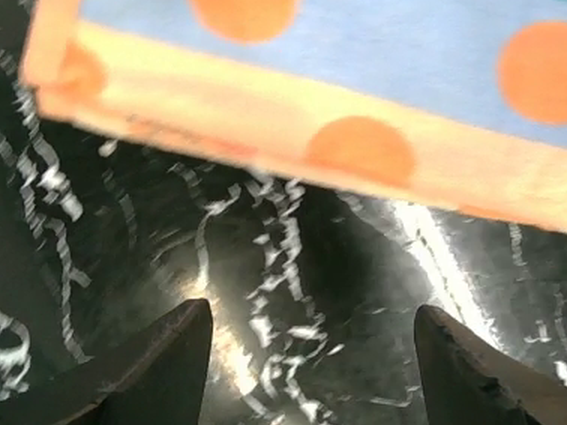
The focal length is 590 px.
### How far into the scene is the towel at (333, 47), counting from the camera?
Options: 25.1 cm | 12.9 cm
25.1 cm

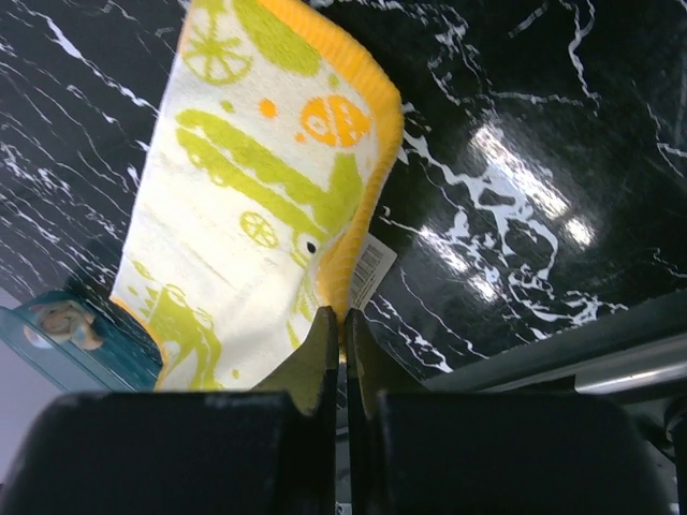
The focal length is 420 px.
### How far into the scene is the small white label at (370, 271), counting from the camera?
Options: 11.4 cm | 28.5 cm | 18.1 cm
28.5 cm

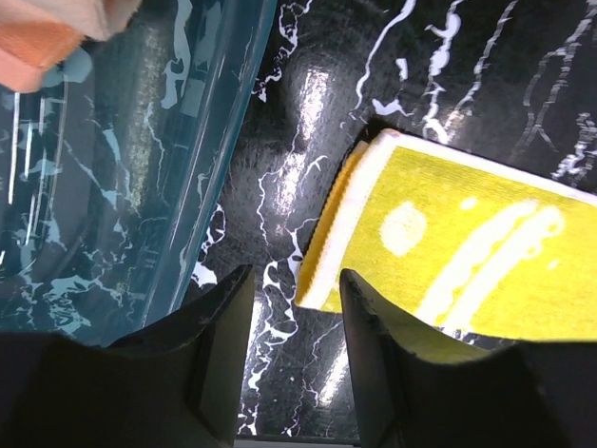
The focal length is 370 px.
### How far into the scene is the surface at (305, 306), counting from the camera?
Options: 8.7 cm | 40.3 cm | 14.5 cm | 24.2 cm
24.2 cm

